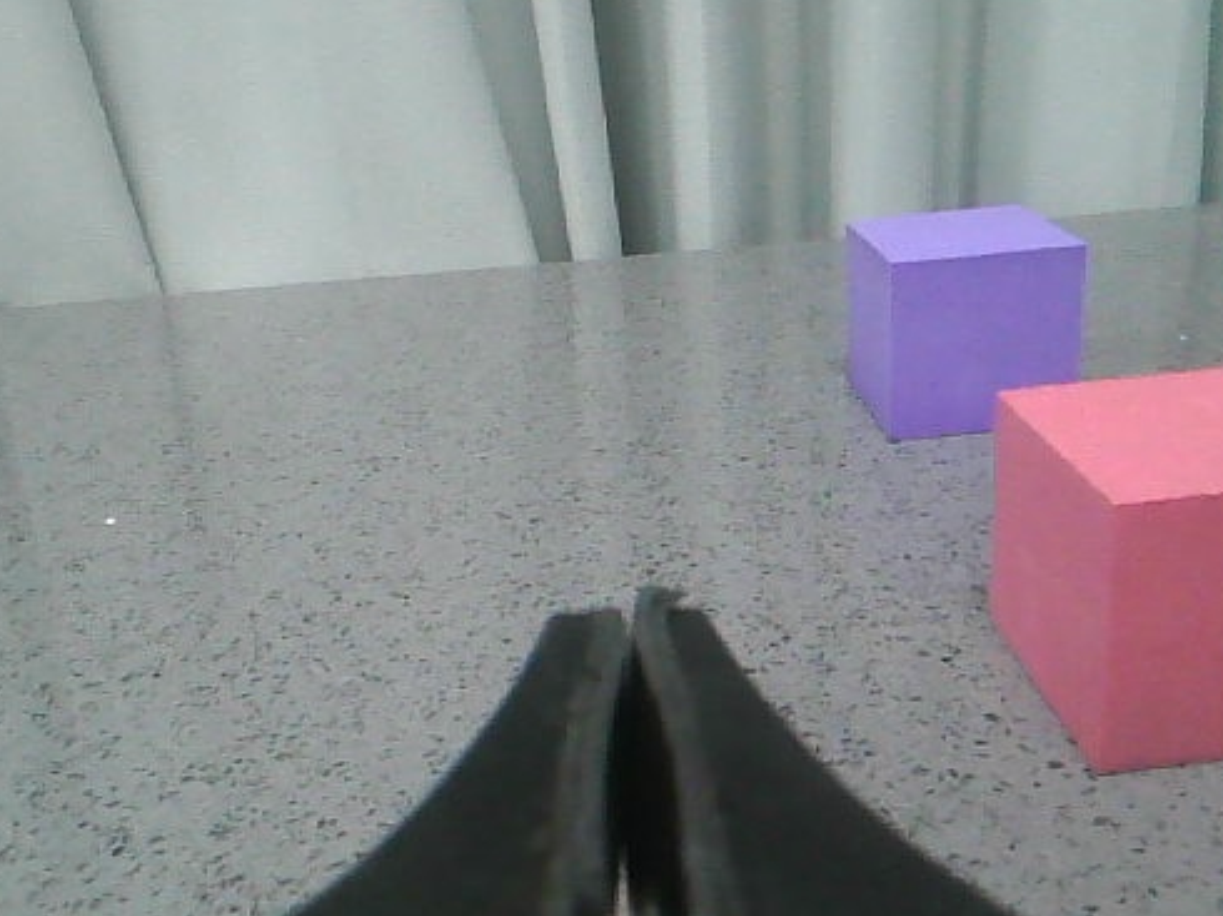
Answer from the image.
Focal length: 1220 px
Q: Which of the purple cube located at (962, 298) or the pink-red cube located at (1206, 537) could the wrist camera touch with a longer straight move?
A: the purple cube
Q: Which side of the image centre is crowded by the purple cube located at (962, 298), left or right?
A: right
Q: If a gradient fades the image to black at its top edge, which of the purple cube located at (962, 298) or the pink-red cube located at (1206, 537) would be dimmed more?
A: the purple cube
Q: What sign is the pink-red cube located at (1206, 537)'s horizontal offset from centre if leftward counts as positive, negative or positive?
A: negative
